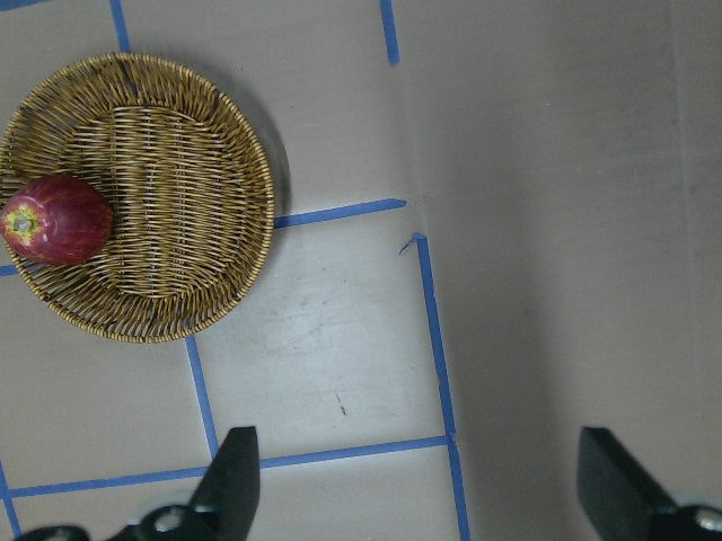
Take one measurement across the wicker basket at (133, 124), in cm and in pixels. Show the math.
Real span: about 24.4 cm
Edges: (137, 54), (137, 342)
Span in pixels = 342 - 54 = 288 px
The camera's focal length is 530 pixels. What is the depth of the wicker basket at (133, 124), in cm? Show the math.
Distance = focal length * real span / span in pixels = 530 * 24.4 / 288 = 44.9 cm
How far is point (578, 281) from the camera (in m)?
0.48
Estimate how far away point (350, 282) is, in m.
0.49
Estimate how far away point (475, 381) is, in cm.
49.7
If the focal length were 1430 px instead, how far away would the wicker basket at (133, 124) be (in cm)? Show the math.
Distance = focal length * real span / span in pixels = 1430 * 24.4 / 288 = 121.2 cm
